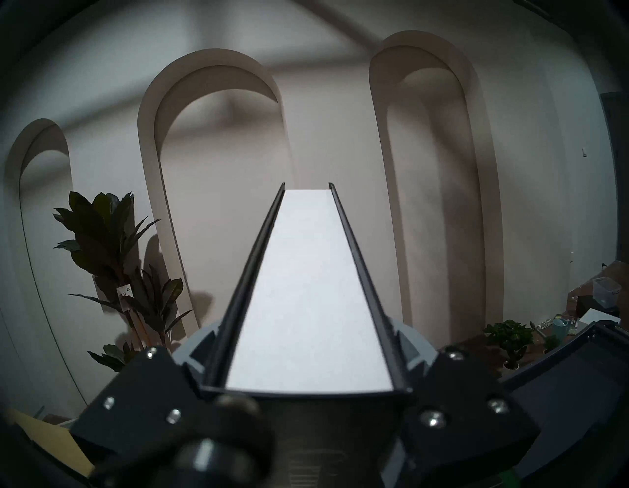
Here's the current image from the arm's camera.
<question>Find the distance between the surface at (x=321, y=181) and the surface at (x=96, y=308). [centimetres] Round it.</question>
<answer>154</answer>
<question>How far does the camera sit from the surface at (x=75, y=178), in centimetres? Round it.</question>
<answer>114</answer>
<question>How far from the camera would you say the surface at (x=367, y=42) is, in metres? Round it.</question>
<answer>1.20</answer>
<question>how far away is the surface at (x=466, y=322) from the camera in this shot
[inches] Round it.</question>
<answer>67</answer>
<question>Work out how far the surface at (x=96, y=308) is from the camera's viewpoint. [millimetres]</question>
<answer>1257</answer>
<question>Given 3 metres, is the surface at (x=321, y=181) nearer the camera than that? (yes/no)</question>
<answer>Yes.</answer>
